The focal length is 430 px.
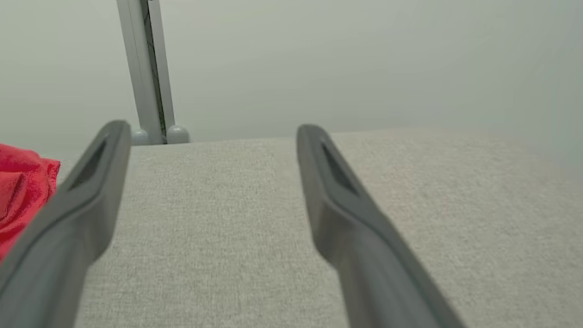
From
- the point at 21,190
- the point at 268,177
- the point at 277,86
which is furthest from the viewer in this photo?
the point at 277,86

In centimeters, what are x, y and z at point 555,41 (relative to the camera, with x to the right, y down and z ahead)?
(42.0, -19.8, 72.6)

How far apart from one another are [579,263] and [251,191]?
0.226 m

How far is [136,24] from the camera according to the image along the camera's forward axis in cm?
62.2

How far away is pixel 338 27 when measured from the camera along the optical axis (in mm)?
670

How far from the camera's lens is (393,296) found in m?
0.071

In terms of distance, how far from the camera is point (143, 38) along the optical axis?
0.637m

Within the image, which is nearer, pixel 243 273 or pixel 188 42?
pixel 243 273

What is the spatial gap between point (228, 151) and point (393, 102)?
1.333ft

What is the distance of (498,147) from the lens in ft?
1.445

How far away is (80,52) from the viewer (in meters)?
0.626

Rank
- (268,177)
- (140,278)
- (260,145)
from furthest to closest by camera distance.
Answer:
(260,145) > (268,177) > (140,278)

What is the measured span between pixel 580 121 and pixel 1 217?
0.898m

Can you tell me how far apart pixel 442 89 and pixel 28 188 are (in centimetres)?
67.0

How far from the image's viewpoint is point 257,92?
71.2 centimetres

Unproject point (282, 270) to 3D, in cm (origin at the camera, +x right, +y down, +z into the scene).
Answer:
(-0.8, 6.8, 28.6)

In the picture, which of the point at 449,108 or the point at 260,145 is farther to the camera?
the point at 449,108

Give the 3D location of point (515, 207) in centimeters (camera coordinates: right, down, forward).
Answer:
(16.6, 3.1, 35.2)

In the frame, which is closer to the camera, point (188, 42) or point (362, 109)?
point (188, 42)

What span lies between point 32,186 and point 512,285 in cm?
30.1

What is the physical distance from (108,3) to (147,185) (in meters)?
0.385

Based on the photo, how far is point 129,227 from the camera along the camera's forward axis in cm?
31.2

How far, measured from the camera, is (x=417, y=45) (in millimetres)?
702
